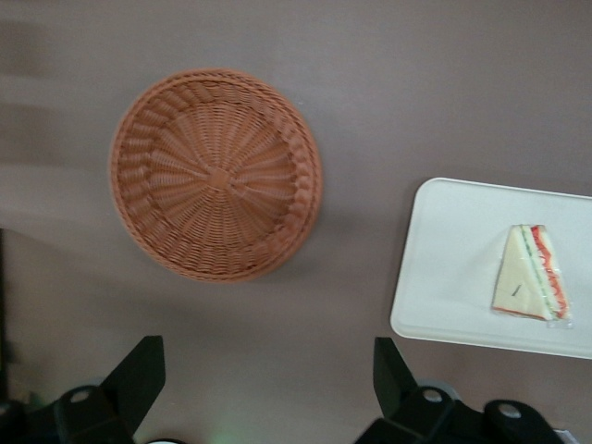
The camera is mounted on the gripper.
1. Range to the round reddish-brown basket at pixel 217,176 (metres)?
Roughly 0.527 m.
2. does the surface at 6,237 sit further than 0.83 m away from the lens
no
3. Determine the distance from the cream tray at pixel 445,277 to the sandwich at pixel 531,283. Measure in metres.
They're about 0.117 m apart.
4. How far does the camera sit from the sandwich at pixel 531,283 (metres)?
Close to 0.503 m.
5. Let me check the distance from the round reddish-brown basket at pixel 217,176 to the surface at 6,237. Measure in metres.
About 0.366 m.
